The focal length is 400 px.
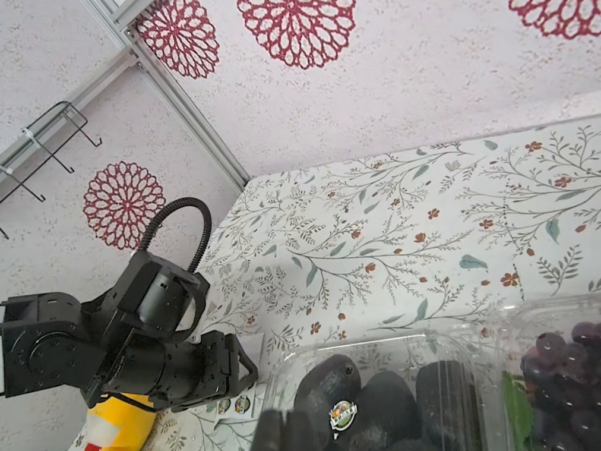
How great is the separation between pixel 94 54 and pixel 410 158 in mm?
646

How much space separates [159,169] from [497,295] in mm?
714

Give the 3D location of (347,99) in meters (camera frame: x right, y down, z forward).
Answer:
(0.082, -0.209, 0.699)

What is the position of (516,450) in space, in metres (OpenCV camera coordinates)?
(0.138, 0.134, 0.268)

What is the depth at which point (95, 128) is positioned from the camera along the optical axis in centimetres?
77.6

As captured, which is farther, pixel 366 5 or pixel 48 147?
pixel 48 147

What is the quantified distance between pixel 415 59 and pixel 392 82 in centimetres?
5.3

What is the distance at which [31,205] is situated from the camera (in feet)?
2.284

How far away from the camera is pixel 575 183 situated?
458 mm

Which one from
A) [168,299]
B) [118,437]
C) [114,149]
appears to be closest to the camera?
[168,299]

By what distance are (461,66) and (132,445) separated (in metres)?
0.671

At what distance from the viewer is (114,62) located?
0.780 meters

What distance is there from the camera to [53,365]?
0.314 meters

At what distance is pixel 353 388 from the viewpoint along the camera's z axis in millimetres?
377

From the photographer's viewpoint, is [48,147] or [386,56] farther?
[48,147]

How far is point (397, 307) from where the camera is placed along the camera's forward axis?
0.485m

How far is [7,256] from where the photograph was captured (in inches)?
26.46

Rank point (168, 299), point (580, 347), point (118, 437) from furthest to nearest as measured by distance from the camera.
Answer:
point (118, 437) > point (168, 299) > point (580, 347)

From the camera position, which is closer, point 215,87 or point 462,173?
point 462,173

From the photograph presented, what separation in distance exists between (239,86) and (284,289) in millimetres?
405

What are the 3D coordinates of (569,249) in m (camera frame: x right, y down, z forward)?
(0.269, 0.021, 0.413)

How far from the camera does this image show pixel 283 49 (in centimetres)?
68.2

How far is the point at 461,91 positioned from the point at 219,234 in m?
0.542
